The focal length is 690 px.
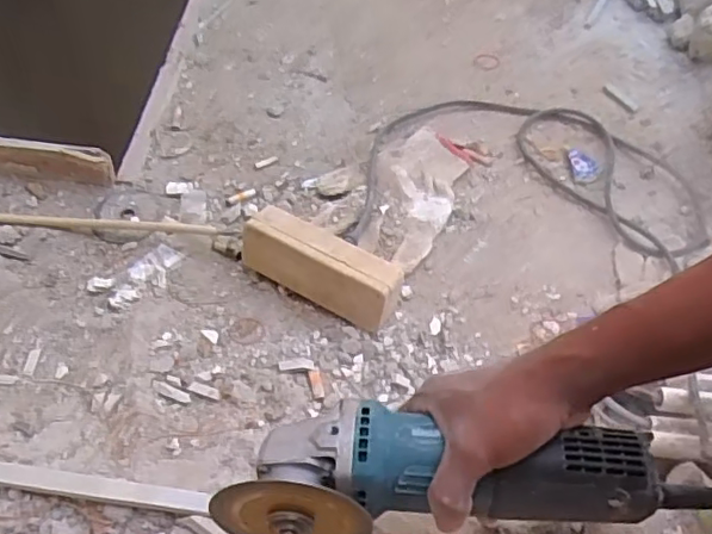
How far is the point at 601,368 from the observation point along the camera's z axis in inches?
15.84

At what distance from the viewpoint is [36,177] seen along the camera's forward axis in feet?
2.48

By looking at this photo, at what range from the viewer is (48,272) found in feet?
2.25

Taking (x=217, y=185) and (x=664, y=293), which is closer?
(x=664, y=293)

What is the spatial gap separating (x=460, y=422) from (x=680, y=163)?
0.56 meters

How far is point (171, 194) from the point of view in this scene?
0.76m

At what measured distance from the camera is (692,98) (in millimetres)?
886

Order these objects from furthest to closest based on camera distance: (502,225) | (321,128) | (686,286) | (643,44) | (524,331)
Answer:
(643,44) > (321,128) > (502,225) > (524,331) > (686,286)

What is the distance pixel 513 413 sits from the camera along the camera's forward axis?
406mm

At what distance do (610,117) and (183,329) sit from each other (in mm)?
584

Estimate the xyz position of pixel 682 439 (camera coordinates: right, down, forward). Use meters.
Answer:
(0.265, 0.140, 0.576)

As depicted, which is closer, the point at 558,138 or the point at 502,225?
the point at 502,225

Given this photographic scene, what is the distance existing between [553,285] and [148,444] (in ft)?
1.36

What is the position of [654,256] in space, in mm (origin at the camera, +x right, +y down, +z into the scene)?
(305, -10, 725)

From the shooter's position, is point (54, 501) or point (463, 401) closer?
point (463, 401)

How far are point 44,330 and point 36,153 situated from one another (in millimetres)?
211

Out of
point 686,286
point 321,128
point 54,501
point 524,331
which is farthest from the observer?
point 321,128

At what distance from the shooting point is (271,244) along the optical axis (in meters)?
0.65

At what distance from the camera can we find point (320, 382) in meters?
0.62

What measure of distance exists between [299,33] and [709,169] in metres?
0.54

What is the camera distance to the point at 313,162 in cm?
80.7

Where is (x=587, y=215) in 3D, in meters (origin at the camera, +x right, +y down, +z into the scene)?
(0.252, -0.057, 0.768)

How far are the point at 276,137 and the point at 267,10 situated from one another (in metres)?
0.26
